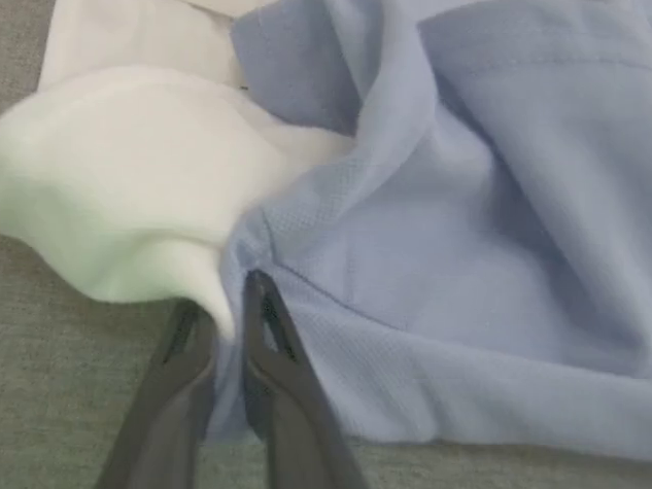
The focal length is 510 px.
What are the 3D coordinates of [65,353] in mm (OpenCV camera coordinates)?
(-68, 29, 121)

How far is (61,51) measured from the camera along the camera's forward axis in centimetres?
16.2

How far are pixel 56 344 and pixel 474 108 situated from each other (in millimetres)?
129

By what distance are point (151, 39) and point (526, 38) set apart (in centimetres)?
11.6

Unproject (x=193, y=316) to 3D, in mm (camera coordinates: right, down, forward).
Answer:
(-24, 13, 88)

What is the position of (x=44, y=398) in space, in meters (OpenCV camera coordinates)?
(-0.070, 0.039, 0.114)

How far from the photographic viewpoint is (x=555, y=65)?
5.66 inches

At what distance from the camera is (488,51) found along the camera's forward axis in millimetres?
144

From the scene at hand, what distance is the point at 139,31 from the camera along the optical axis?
0.564 ft

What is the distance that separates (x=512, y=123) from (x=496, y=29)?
0.080 ft

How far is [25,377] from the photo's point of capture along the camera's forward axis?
114 millimetres

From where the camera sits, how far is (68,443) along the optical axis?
0.366 feet

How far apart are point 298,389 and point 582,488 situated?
121 mm

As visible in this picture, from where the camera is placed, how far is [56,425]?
4.42 inches

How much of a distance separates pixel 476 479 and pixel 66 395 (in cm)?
11.2

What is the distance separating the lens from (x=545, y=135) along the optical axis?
145 millimetres

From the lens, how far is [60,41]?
16.4 cm
